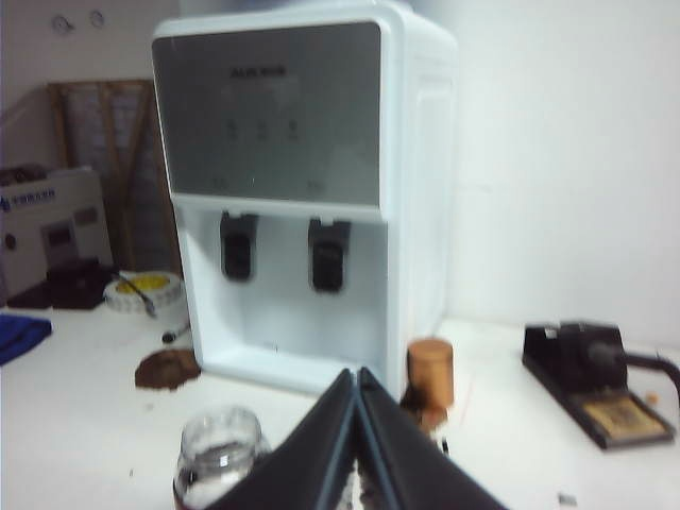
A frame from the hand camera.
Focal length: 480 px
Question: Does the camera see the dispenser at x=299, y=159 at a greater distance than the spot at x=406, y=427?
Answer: Yes.

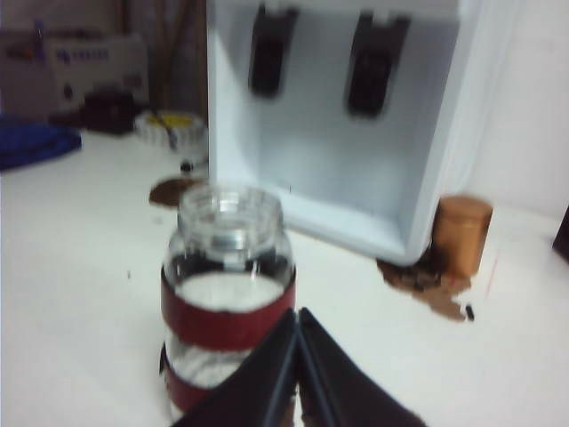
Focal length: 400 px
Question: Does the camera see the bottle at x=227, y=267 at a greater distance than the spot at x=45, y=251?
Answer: No.

